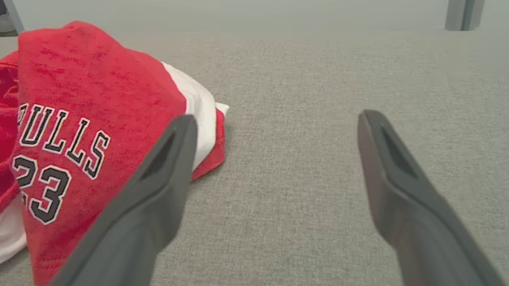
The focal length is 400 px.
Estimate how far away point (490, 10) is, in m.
0.753
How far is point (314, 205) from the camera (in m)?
0.257
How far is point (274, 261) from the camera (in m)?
0.230
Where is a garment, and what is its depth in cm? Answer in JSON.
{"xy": [87, 98], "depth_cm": 23.7}
